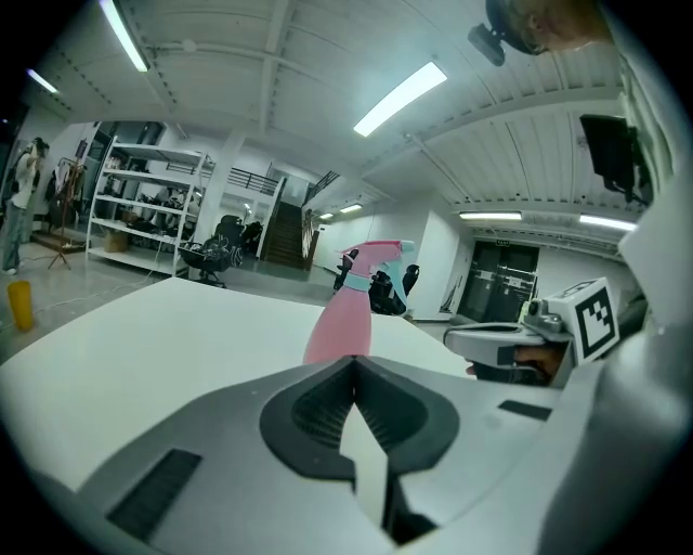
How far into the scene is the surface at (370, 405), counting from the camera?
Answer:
3.3 in
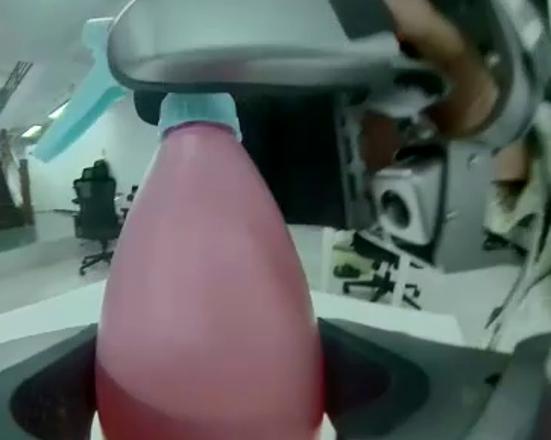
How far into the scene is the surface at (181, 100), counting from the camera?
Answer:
2.9 in
